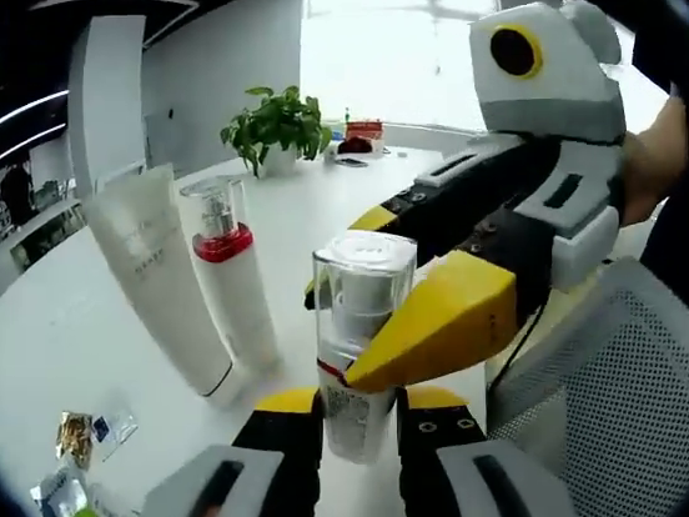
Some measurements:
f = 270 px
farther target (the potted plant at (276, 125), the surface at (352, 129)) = the surface at (352, 129)
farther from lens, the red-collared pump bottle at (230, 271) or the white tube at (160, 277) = the red-collared pump bottle
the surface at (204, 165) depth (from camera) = 2656 millimeters
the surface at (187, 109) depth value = 2337 millimeters
